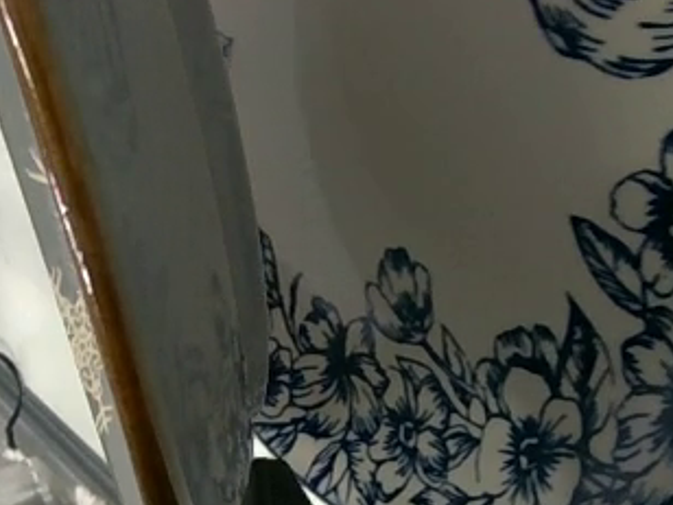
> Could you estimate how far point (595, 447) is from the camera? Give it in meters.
~0.141 meters
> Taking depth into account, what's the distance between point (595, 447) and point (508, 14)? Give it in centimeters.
~7.2 centimeters
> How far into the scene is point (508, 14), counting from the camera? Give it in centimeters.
~14.8 centimeters
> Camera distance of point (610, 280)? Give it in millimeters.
~140 millimeters
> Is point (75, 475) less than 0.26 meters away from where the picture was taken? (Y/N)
N
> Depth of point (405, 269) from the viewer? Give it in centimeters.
~18.6 centimeters
